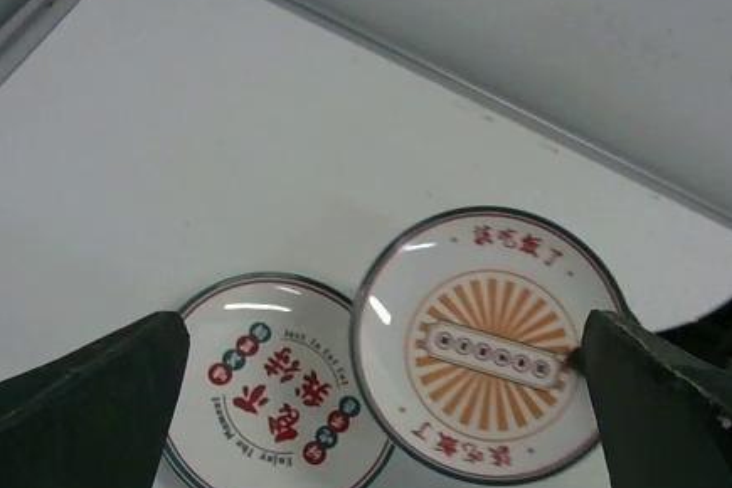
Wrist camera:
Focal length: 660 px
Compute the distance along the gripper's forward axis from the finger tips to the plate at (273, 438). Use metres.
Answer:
0.105 m
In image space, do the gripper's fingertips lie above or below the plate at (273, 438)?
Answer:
above
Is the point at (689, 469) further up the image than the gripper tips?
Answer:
no
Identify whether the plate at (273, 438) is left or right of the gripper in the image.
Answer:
left
